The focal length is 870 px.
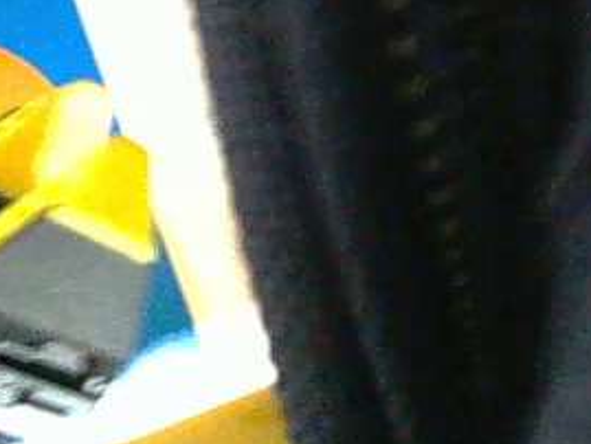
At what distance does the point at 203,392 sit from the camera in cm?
76.0

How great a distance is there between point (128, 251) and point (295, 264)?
0.732 feet

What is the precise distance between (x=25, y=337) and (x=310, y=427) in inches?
9.06

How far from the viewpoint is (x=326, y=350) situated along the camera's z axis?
0.205ft

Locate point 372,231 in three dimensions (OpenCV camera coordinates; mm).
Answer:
(5, 1, 61)

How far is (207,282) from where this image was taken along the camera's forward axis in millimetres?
743

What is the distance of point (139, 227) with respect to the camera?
282 mm

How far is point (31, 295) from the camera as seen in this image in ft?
0.892

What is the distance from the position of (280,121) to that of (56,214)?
219mm

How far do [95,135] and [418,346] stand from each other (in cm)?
31.3

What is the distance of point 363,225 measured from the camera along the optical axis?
0.061 metres

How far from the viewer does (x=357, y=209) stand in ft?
0.197

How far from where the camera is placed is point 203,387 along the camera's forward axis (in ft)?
2.492

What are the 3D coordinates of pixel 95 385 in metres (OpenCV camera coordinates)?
(-0.062, 0.051, 0.293)

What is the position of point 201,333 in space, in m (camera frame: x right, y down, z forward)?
(-0.076, 0.089, 0.750)

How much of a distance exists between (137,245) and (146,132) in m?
0.437

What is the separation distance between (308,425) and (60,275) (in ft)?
0.723

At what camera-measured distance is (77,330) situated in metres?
0.280
